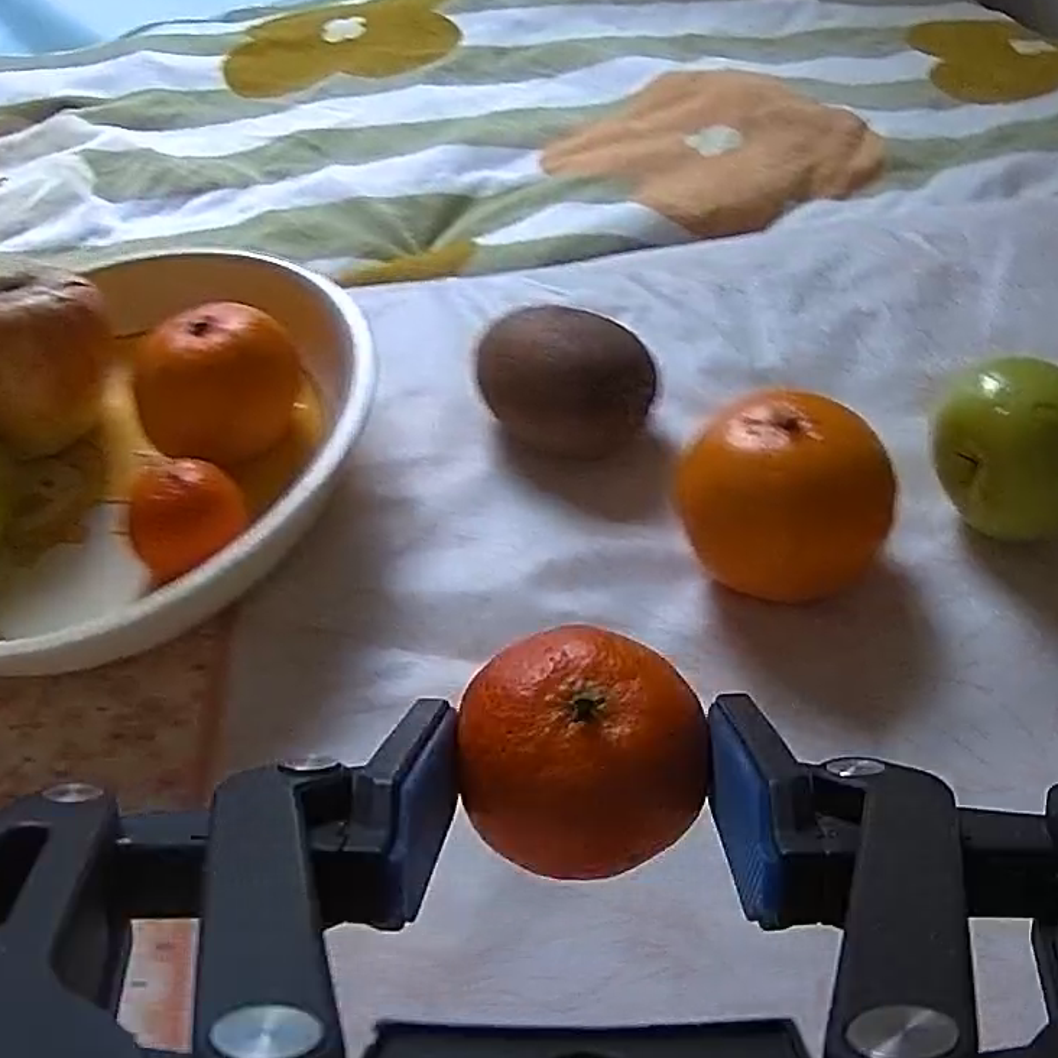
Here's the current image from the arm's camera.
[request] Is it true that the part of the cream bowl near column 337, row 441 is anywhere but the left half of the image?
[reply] no
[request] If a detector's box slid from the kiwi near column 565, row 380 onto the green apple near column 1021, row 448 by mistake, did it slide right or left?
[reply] right
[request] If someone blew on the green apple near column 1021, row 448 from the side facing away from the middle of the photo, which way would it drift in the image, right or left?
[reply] left
